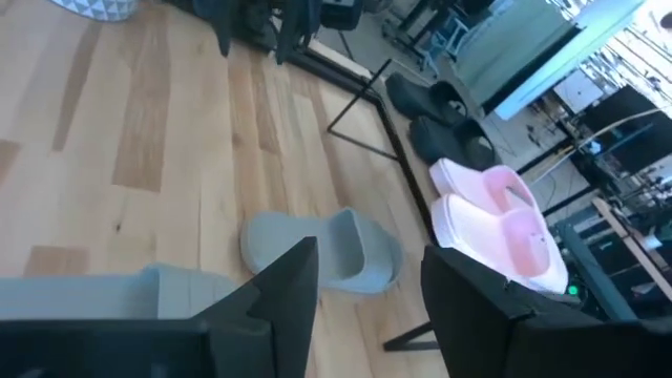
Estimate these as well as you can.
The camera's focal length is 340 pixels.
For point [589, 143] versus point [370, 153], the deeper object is point [589, 143].
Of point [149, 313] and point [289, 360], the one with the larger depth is point [149, 313].
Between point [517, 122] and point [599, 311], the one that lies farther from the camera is point [517, 122].
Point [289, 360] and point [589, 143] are three hundred thirty-one centimetres apart.
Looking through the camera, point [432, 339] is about fifty centimetres away.
